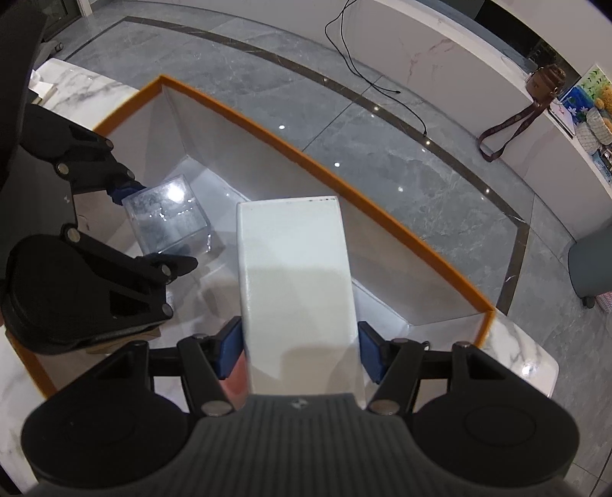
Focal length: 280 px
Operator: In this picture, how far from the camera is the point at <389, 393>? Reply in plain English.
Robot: The range from the camera to the point at <389, 393> is 63 mm.
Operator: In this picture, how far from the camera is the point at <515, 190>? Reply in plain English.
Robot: The range from the camera to the point at <515, 190> is 844 mm.
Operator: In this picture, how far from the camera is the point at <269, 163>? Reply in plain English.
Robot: The range from the camera to the point at <269, 163> is 182 mm.
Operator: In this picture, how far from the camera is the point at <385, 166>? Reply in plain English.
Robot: The range from the camera to the point at <385, 166> is 787 mm.
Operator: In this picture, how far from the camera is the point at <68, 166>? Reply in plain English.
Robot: The range from the camera to the point at <68, 166> is 103 mm.
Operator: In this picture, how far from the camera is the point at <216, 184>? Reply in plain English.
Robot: The range from the camera to the point at <216, 184> is 264 mm.
